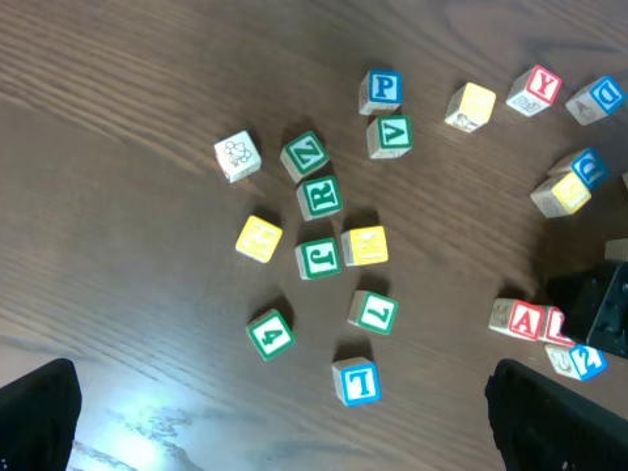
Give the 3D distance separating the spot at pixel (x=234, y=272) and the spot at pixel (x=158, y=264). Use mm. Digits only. 66
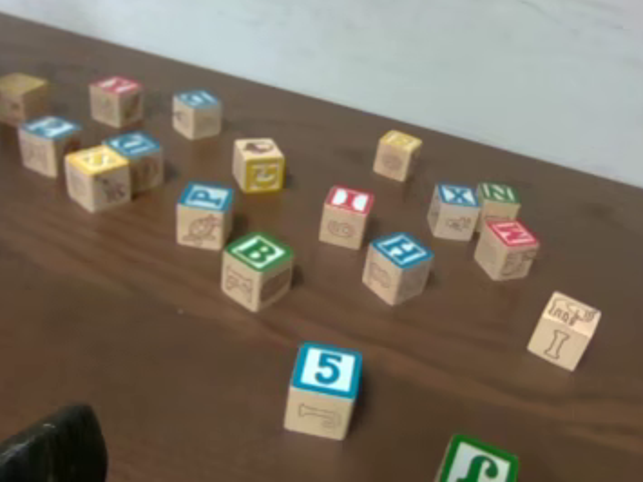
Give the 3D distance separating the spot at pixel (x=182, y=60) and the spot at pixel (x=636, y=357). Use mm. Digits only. 536
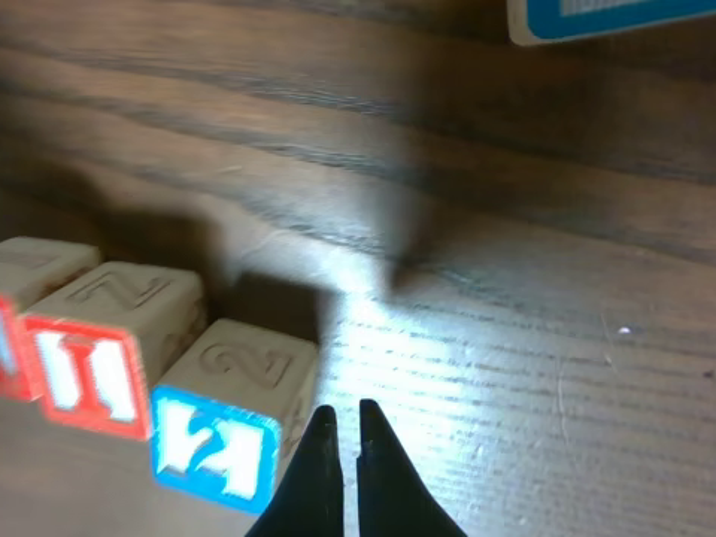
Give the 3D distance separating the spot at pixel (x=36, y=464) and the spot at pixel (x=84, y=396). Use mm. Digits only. 98
